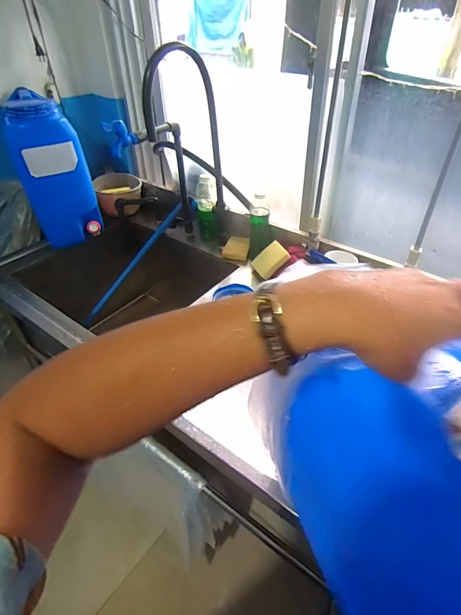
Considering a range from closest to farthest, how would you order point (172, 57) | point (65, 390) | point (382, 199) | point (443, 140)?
point (65, 390) → point (443, 140) → point (382, 199) → point (172, 57)

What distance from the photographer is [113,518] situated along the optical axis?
4.209 ft

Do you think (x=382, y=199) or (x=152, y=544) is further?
(x=152, y=544)

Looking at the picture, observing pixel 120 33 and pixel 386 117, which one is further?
pixel 120 33

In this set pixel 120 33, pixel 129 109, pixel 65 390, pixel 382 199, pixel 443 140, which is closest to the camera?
pixel 65 390

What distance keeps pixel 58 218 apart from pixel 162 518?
1.067 metres

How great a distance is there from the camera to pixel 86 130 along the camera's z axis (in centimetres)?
125.9

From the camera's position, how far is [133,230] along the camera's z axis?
1320 mm

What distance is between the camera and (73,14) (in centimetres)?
115.5

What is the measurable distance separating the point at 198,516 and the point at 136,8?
1.533 m

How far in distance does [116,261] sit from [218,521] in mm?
919

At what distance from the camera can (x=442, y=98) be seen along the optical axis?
2.215 feet

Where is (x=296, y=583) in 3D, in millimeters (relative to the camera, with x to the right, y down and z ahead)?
(222, 882, 1205)

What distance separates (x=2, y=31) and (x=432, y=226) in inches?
51.50

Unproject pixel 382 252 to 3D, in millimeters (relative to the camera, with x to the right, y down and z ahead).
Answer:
(433, -161, 945)

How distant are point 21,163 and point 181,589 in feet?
4.361

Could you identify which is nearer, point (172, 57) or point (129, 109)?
point (129, 109)

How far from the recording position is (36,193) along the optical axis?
3.389 feet

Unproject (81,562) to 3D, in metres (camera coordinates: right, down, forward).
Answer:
(-0.460, 0.794, 1.243)

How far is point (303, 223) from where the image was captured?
1.050 metres

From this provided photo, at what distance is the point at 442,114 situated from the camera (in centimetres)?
68.3

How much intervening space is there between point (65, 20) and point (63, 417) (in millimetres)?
1426

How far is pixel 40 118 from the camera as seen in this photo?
0.918m
